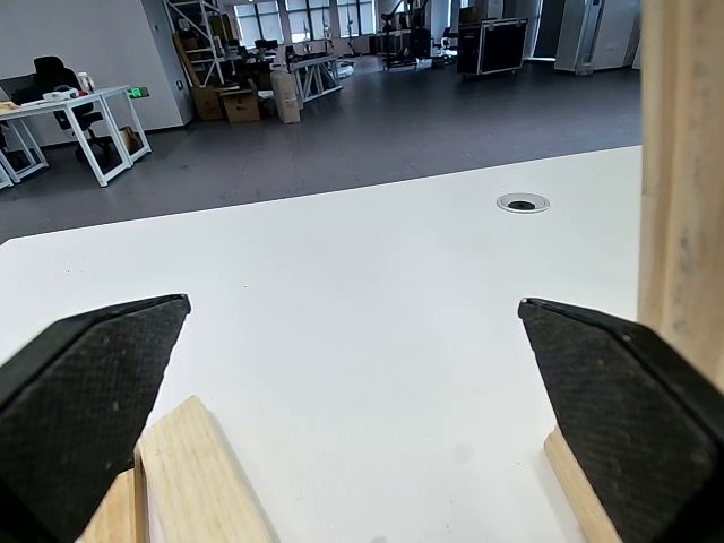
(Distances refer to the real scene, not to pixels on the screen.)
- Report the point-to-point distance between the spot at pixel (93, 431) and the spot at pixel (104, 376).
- 0.010m
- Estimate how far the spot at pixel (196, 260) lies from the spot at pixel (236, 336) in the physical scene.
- 0.153m
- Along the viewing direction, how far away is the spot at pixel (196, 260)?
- 0.386m
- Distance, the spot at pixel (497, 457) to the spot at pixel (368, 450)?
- 0.068m
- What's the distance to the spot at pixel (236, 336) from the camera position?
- 0.279m
